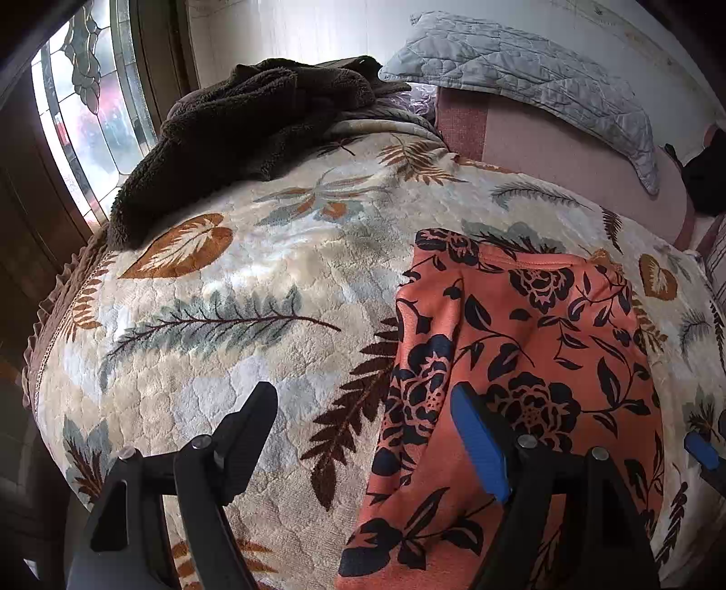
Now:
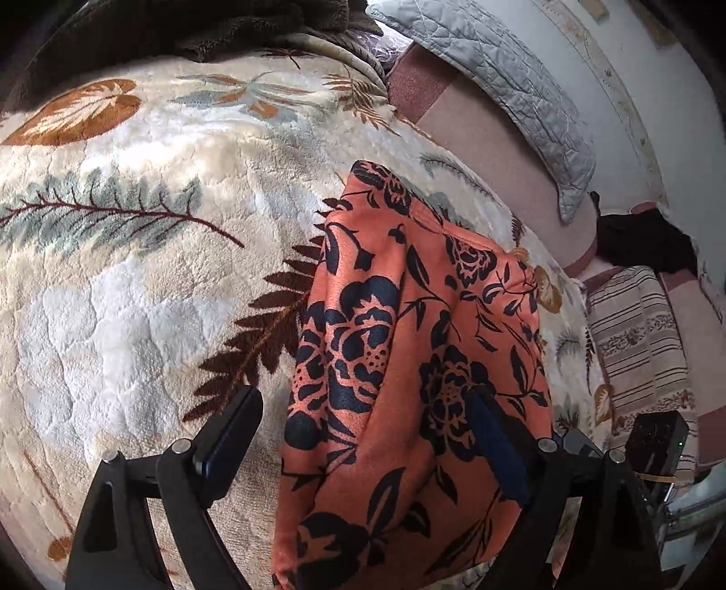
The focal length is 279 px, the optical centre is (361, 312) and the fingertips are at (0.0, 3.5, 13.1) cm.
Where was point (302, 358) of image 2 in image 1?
[388, 408]
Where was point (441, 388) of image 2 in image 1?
[521, 411]
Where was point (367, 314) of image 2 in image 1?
[430, 367]
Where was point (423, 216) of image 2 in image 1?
[493, 258]
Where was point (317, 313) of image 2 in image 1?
[398, 373]
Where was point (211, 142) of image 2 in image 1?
[297, 255]
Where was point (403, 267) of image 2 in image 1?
[458, 320]
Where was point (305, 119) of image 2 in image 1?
[371, 205]
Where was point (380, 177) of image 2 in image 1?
[440, 240]
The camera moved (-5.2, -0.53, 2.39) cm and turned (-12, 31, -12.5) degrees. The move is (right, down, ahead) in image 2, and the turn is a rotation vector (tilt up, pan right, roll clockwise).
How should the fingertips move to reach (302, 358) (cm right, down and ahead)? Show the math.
In image 1: (388, 408)
Lens distortion: small
Without the rotation = (388, 408) rotated by (12, -31, 12.5) degrees = (214, 339)
Shift in x = 214 - 302 = -88 px
Pixels from centre = 214 - 361 = -147 px
Depth = (focal length · move right - pixels from centre · move ahead) / shift = (279 · (-5.2) - (-147) · 2.39) / (-88) = (-1450.8 - (-351.33)) / (-88) = -1099.47 / (-88) = 12.5 cm
Right of the camera = (x - centre x) · depth / focal length = (302 - 361) · 12.5 / 279 = -2.6 cm
Down from the camera = (y - centre y) · depth / focal length = (358 - 312) · 12.5 / 279 = 2.1 cm
Offset = (right, down, depth) - fingertips = (-2.6, 2.1, 12.5) - (0.0, 3.5, 13.1) = (-2.6, -1.4, -0.6) cm
Between the fingers? maybe
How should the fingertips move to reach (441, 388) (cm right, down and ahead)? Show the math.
In image 1: (521, 411)
Lens distortion: too large to triangulate
Depth by eye ≈ 14.0 cm
Right of the camera ≈ 4.2 cm
Down from the camera ≈ 4.0 cm
Offset = (right, down, depth) - fingertips = (4.2, 4.0, 14.0) - (0.0, 3.5, 13.1) = (4.2, 0.5, 0.9) cm
Between the fingers? maybe
